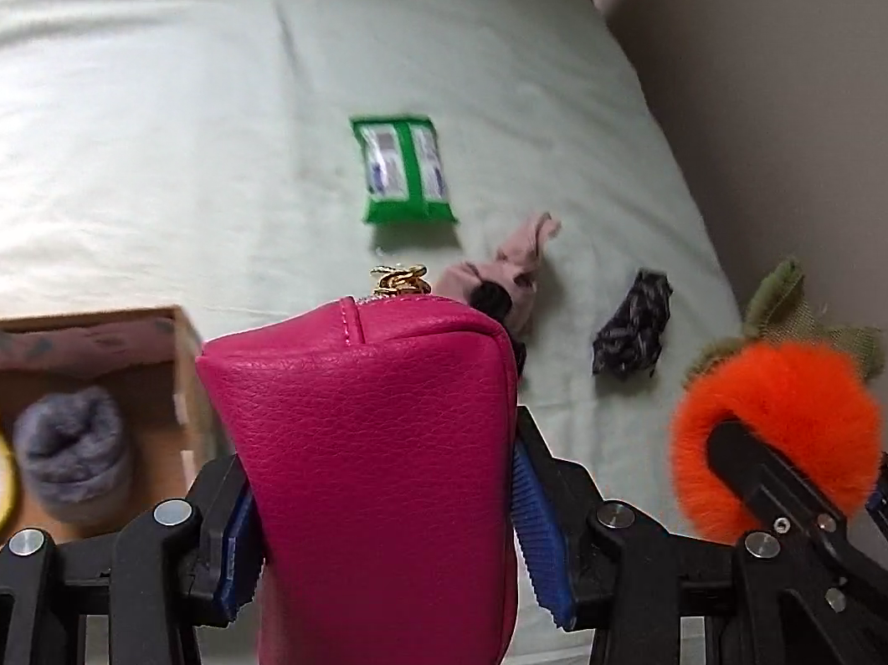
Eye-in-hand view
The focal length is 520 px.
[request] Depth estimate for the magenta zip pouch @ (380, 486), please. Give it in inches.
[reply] 3.2 in
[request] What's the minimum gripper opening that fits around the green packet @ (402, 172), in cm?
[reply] 6.7 cm
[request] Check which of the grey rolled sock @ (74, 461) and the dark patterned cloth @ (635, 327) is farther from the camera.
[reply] the dark patterned cloth
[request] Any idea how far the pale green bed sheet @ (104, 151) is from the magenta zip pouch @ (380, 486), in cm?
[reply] 44.0 cm
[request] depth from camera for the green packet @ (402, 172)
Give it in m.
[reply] 0.410 m
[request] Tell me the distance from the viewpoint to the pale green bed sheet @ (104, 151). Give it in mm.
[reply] 401 mm
